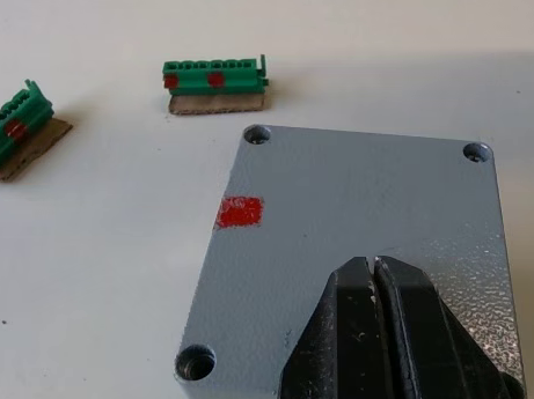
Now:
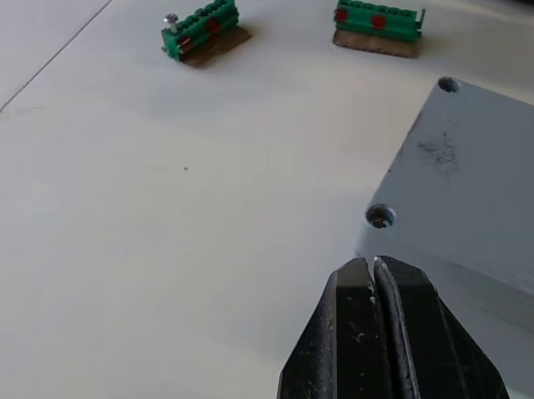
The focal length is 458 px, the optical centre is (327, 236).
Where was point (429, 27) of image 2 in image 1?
[276, 70]
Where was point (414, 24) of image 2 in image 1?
[256, 73]
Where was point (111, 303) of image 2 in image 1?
out of view
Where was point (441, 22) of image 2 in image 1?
[290, 62]
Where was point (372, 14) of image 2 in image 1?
[206, 72]
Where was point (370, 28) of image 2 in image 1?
[207, 88]
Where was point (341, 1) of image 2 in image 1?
[167, 65]
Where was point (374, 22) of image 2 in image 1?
[210, 81]
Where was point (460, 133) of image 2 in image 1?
[296, 227]
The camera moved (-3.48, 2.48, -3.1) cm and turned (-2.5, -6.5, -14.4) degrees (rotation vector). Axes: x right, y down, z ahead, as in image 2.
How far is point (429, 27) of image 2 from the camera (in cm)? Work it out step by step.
In image 1: (276, 70)
Lens distortion: small
With the camera's turn undone = (276, 70) rotated by (2.5, 6.5, 14.4) degrees = (373, 46)
Parallax in x = 373 - 429 = -56 px
Pixels from centre = 373 - 327 = 46 px
Depth = (focal length × move right - pixels from centre × move ahead) / parallax = (458 × (-3.48) - 46 × (-3.1)) / (-56) = (-1593.84 - (-142.6)) / (-56) = -1451.24 / (-56) = 25.9 cm
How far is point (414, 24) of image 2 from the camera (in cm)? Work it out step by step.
In image 1: (256, 73)
Lens distortion: small
With the camera's turn undone = (256, 73) rotated by (2.5, 6.5, 14.4) degrees = (353, 45)
Parallax in x = 353 - 414 = -61 px
Pixels from centre = 353 - 327 = 26 px
Depth = (focal length × move right - pixels from centre × move ahead) / parallax = (458 × (-3.48) - 26 × (-3.1)) / (-61) = (-1593.84 - (-80.6)) / (-61) = -1513.24 / (-61) = 24.8 cm
